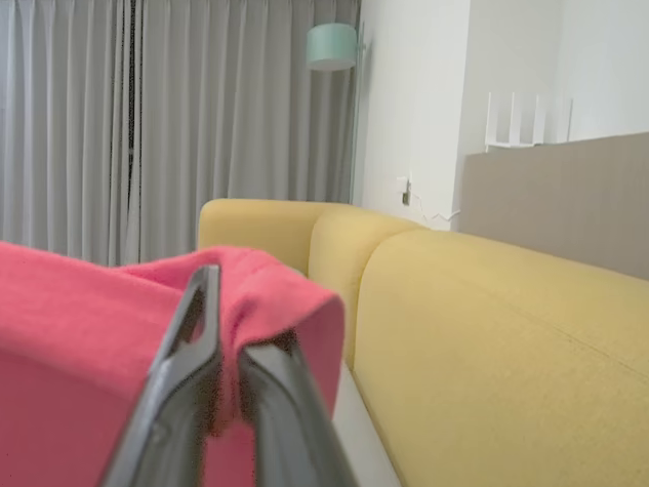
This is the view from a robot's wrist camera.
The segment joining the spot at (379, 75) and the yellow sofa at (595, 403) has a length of 2.51 meters.
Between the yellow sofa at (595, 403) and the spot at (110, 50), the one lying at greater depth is the spot at (110, 50).
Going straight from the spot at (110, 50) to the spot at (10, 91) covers 0.75 meters.
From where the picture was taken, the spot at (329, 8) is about 3.34 meters away.
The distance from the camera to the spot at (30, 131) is 3.16 meters.
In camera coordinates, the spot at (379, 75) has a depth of 2.77 meters.
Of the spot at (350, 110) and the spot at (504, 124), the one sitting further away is the spot at (350, 110).
